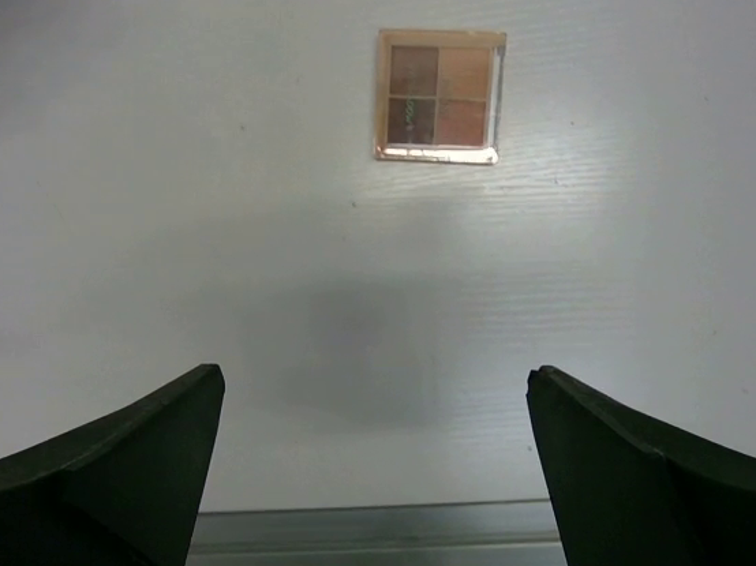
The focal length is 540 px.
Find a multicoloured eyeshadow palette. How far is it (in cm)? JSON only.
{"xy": [438, 78], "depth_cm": 29.0}
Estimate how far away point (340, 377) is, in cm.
32.8
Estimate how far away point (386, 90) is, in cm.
29.5
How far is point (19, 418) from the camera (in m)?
0.349
